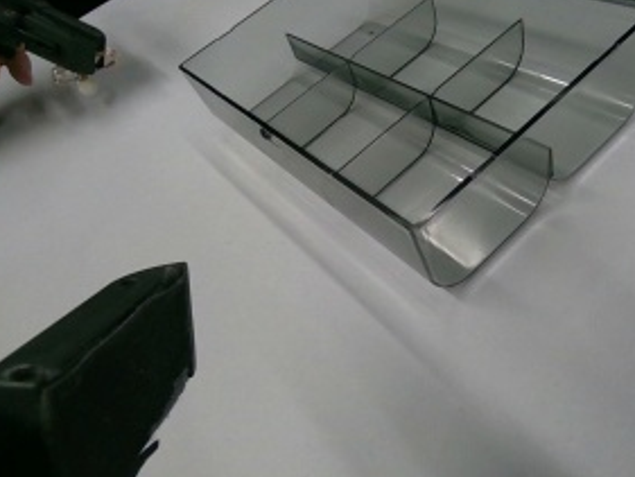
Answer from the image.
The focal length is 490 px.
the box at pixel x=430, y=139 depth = 8.6 in.
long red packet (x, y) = Can't see any long red packet.
